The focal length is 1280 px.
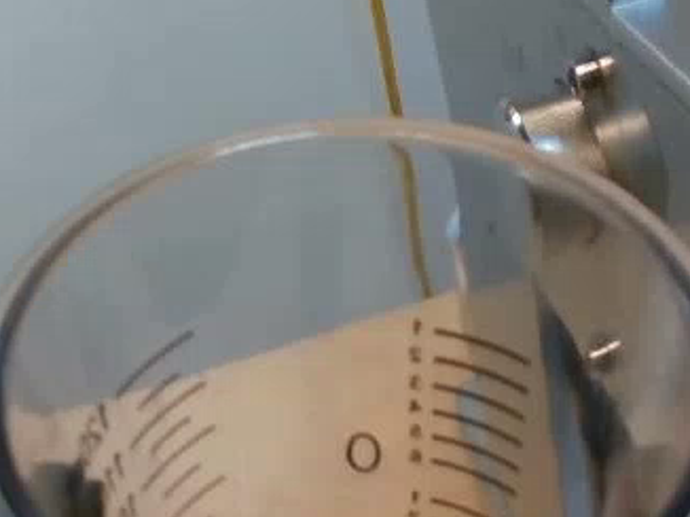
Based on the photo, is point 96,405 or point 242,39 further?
point 242,39

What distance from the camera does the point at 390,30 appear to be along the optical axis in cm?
109.6

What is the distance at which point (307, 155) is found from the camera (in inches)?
4.26

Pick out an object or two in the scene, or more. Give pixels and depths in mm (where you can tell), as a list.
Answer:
- clear measuring glass (365, 450)
- metal knob (576, 121): 260 mm

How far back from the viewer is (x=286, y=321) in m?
0.118

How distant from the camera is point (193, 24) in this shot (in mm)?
1062

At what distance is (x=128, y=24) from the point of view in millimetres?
1050

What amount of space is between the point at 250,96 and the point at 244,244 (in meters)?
1.007

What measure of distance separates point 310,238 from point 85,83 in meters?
0.989

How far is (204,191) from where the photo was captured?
0.107m

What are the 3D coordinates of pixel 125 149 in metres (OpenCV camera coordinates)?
(-0.190, -0.095, 1.109)

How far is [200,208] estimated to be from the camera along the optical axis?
0.354ft

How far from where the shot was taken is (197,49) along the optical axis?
1074mm

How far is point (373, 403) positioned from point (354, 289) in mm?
13

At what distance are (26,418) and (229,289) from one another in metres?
0.026

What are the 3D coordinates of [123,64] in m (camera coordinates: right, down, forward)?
(-0.184, -0.161, 1.067)

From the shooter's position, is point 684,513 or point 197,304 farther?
point 197,304

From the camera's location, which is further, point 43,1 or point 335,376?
point 43,1
